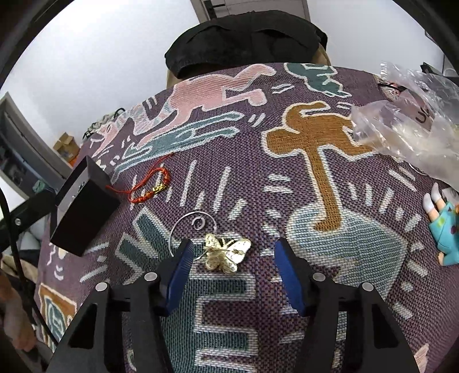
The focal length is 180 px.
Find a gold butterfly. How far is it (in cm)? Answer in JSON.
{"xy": [227, 254], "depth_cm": 13.4}
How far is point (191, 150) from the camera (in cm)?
21.7
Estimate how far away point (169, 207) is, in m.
0.179
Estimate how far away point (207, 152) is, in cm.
20.8
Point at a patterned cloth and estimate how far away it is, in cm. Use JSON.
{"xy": [330, 138], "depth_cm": 17.0}
